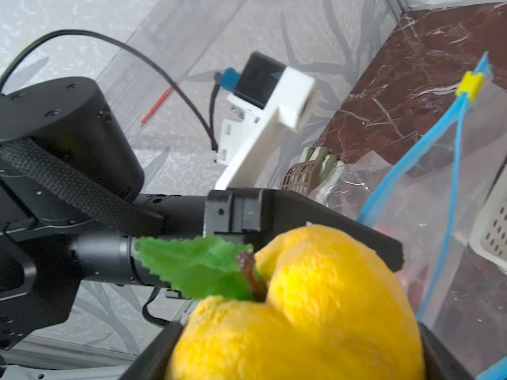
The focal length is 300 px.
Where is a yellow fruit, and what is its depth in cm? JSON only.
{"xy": [307, 358], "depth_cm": 6.7}
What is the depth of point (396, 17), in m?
0.747
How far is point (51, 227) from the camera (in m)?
0.156
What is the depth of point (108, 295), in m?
0.629
